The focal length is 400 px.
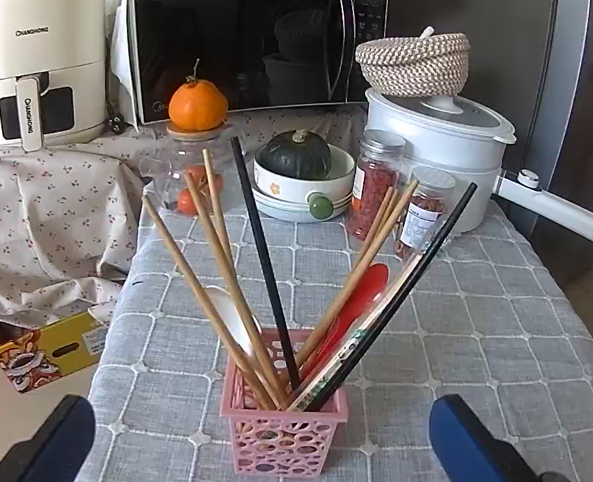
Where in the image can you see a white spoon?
(231, 314)

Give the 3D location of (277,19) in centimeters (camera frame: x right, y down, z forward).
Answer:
(-2.3, -36.0, 57.7)

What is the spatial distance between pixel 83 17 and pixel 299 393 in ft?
2.04

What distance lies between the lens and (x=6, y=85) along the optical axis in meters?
0.47

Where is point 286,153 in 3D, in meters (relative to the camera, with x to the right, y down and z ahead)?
(-0.013, -0.123, 0.553)

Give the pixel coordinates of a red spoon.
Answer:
[357, 305]

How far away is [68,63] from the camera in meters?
0.51

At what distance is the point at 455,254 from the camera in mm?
545

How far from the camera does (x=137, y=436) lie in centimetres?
28.5

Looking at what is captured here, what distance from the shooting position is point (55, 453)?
71mm

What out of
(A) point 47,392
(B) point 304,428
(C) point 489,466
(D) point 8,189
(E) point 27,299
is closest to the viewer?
(C) point 489,466

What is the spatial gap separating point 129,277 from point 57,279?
243mm

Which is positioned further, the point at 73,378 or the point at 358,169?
the point at 73,378

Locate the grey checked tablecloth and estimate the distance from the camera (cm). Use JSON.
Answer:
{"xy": [441, 332], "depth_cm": 41.9}

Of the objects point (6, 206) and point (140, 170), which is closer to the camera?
point (6, 206)

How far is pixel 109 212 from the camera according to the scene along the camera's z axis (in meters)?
0.61

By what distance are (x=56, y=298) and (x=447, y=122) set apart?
0.68m

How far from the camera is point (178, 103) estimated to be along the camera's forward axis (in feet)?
1.62

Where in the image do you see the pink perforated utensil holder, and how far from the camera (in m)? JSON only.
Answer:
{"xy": [284, 436], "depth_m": 0.238}

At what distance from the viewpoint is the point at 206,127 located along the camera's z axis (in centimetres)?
51.5

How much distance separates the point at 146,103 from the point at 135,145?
83 millimetres
